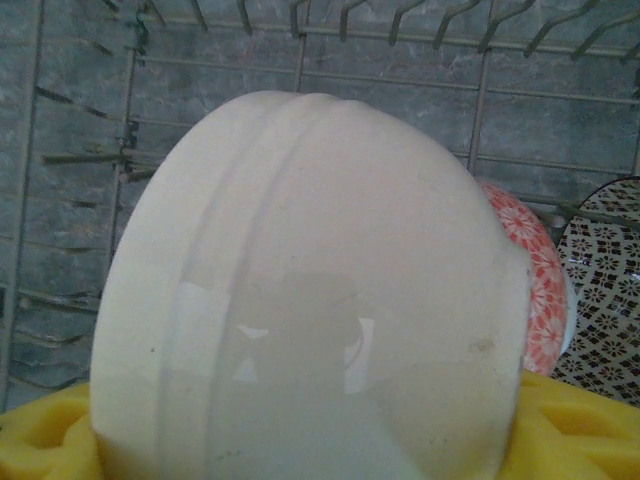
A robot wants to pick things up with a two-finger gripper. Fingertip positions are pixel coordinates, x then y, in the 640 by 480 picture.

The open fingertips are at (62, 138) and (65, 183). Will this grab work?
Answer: Yes

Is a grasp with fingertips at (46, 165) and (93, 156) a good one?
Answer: No

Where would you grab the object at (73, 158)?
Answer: [[68, 141], [70, 179]]

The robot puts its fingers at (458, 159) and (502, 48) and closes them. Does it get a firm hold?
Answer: No

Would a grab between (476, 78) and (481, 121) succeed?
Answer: No

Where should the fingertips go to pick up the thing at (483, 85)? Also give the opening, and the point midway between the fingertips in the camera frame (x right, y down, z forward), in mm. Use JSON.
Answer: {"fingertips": [[457, 95], [500, 105]], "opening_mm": 28, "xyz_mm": [101, -89, 254]}

